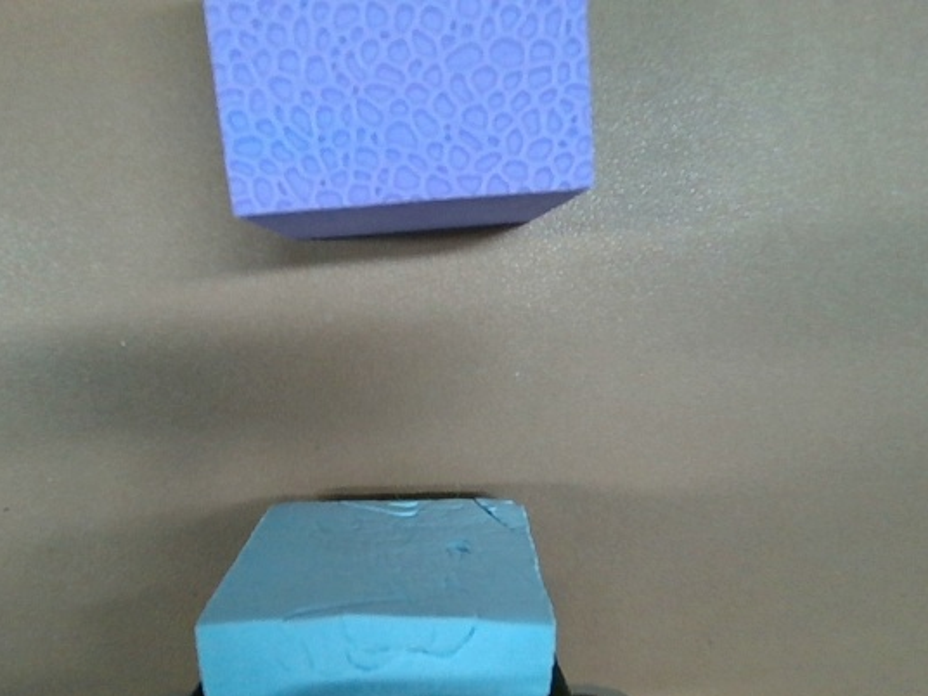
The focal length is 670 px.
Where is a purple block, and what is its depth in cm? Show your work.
Pixel: (399, 108)
Edges: (219, 118), (592, 118)
Apparent size = 592 − 219 = 373 px
True size ≈ 5.5 cm
Depth = focal length × true size / apparent size = 670 × 5.5 / 373 = 9.9 cm
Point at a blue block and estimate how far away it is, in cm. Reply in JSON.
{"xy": [376, 669], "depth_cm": 11.2}
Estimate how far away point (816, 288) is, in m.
0.167
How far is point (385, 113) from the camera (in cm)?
9.7
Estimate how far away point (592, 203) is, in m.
0.161
